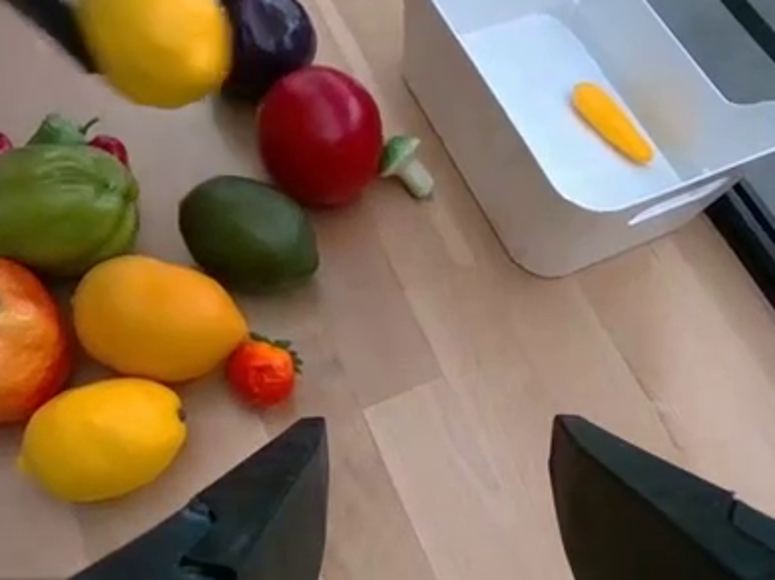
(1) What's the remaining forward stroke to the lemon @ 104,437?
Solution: 0.14 m
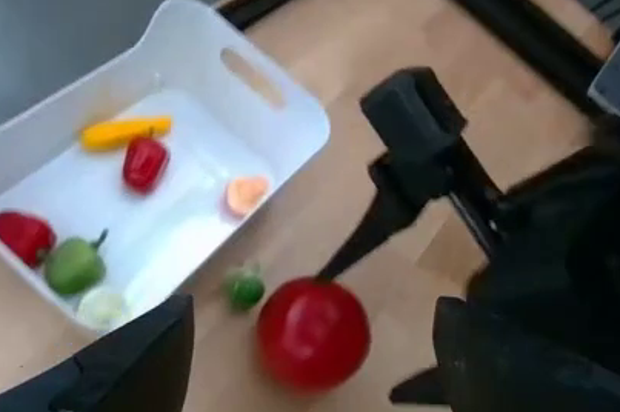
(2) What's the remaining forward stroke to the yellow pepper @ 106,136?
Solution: 0.24 m
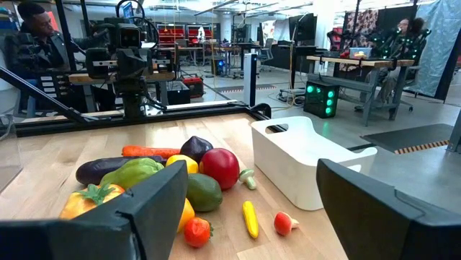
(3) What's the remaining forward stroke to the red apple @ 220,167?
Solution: 0.24 m
